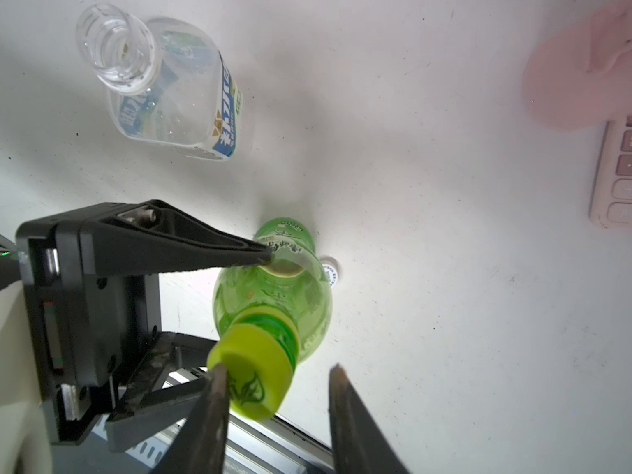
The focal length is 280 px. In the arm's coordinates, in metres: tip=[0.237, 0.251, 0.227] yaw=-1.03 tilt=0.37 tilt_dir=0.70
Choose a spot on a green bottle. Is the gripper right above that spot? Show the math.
Green bottle: at (258, 296)
Where the gripper would land: (277, 383)
Error right in the picture ≈ -0.012 m
Error up in the picture ≈ 0.014 m
Picture right, in the arm's axes = (cos(yaw), sin(yaw)) = (cos(-1.03), sin(-1.03)) = (0.515, -0.857)
Picture up, in the arm's axes = (-sin(yaw), cos(yaw)) = (0.857, 0.515)
Move = error right × picture right + error up × picture up = -0.012 × (0.515, -0.857) + 0.014 × (0.857, 0.515) = (0.006, 0.017) m
New position = tip + move = (0.237, 0.251) + (0.006, 0.017) = (0.243, 0.268) m
Length of the move = √(0.006² + 0.017²) = 0.018 m
Lined up (within 0.02 m)? 0.018 < 0.02, so yes
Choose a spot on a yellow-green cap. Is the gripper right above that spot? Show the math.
Yellow-green cap: at (255, 359)
Where the gripper would land: (277, 383)
Error right in the picture ≈ -0.008 m
Error up in the picture ≈ 0.008 m
Picture right, in the arm's axes = (cos(yaw), sin(yaw)) = (cos(-1.03), sin(-1.03)) = (0.515, -0.857)
Picture up, in the arm's axes = (-sin(yaw), cos(yaw)) = (0.857, 0.515)
Move = error right × picture right + error up × picture up = -0.008 × (0.515, -0.857) + 0.008 × (0.857, 0.515) = (0.003, 0.011) m
New position = tip + move = (0.237, 0.251) + (0.003, 0.011) = (0.240, 0.262) m
Length of the move = √(0.003² + 0.011²) = 0.011 m
Lined up (within 0.02 m)? 0.011 < 0.02, so yes
